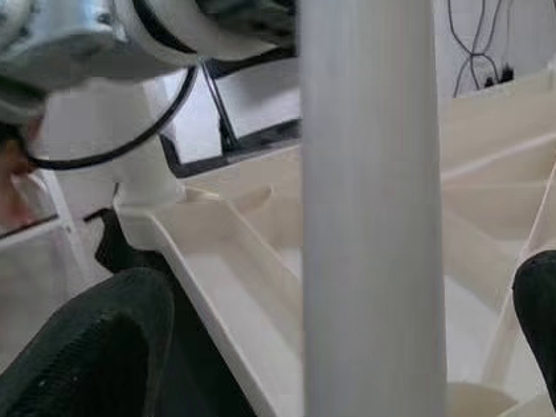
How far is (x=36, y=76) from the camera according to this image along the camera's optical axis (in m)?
0.247

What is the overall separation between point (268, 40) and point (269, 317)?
164 mm

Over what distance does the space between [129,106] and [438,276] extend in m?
0.324

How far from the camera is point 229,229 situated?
1.359ft

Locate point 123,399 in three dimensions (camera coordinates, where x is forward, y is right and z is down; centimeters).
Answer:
(7.7, -2.2, 2.7)

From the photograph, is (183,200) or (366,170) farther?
(183,200)

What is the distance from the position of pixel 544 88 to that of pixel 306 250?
0.587 m

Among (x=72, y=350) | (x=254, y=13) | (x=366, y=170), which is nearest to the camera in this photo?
(x=72, y=350)

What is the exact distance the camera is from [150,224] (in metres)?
0.425

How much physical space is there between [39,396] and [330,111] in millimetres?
92

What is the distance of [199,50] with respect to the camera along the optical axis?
0.715 ft

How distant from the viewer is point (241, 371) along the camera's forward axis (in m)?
0.273

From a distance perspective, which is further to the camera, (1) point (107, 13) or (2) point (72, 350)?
(1) point (107, 13)

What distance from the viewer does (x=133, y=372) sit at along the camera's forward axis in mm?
81

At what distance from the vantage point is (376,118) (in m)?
0.129

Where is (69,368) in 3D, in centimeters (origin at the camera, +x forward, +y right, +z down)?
(6.8, -2.6, 2.0)

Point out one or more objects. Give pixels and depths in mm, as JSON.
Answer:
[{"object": "leg", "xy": [362, 174], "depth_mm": 128}]

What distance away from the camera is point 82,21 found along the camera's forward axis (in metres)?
0.221
